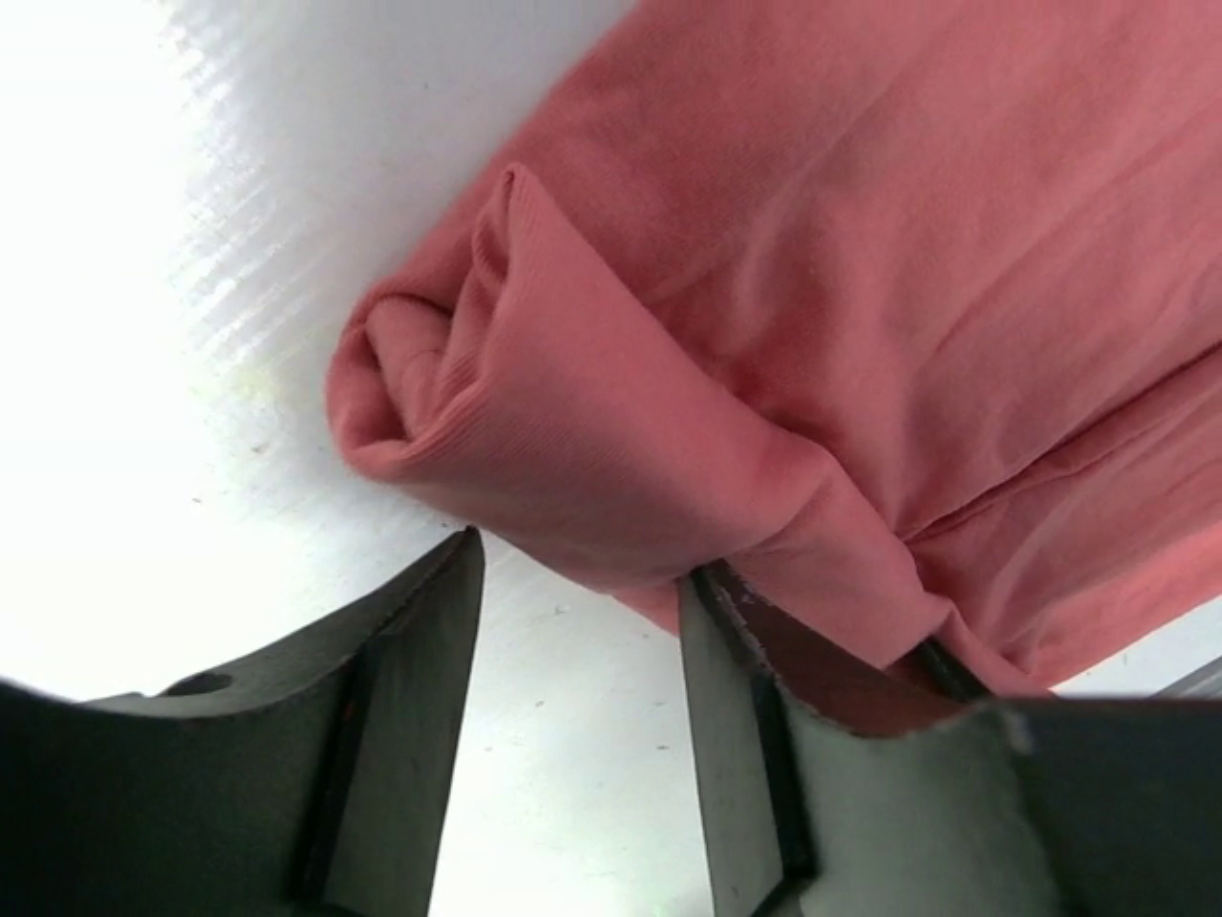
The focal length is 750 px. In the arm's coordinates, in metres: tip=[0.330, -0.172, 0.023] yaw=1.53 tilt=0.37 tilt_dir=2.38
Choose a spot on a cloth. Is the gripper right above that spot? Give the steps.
Cloth: at (829, 295)
Where the gripper would land: (578, 552)
Offset right in the picture ≈ 0.049 m
Offset up in the picture ≈ 0.047 m
Picture right, in the arm's axes = (cos(yaw), sin(yaw)) = (cos(1.53), sin(1.53)) = (0.041, 0.999)
Picture up, in the arm's axes = (-sin(yaw), cos(yaw)) = (-0.999, 0.041)
Move = offset right · picture right + offset up · picture up = 0.049 · (0.041, 0.999) + 0.047 · (-0.999, 0.041) = (-0.045, 0.051) m
Target = tip + move = (0.330, -0.172) + (-0.045, 0.051) = (0.285, -0.121) m
Distance to move = √((-0.045)² + 0.051²) = 0.068 m
Lined up (within 0.02 m)? 0.068 ≥ 0.02, so no
